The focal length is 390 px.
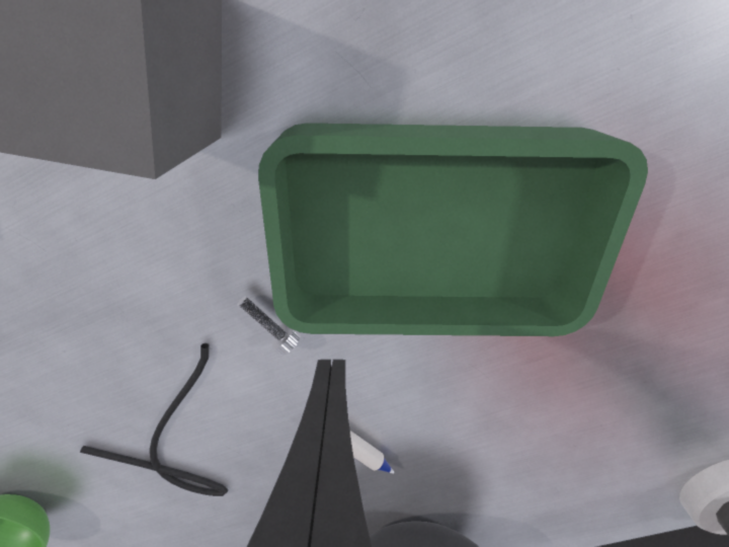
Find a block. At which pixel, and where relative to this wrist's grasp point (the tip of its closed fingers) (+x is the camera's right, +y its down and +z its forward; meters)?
(110, 82), offset (-0.068, -0.096, -0.025)

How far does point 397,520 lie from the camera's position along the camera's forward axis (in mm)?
383

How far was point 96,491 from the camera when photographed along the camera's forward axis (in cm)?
35.8

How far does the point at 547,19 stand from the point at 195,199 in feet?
0.645

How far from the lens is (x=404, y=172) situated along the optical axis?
209 mm

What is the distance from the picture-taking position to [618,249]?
199 millimetres

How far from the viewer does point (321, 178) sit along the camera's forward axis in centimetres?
21.1

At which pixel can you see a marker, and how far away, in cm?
(369, 455), 31.3 cm

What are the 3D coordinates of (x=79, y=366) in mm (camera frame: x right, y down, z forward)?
(-205, 67, 282)

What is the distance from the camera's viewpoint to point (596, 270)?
0.677ft

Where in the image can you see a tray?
[444,227]

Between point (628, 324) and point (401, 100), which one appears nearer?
point (401, 100)

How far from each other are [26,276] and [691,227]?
1.323 feet

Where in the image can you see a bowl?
[24, 517]

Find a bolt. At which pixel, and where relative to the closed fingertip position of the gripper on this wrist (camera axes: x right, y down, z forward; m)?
(280,334), offset (-0.042, 0.004, 0.104)

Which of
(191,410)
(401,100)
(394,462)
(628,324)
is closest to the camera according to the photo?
(401,100)

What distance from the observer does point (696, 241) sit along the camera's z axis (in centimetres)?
23.3

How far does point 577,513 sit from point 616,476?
0.061 metres

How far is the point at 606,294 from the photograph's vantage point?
9.91 inches

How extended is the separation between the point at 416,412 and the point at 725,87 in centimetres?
26.8

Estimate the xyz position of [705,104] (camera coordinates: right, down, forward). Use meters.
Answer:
(0.170, -0.084, 0.195)

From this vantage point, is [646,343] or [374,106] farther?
[646,343]
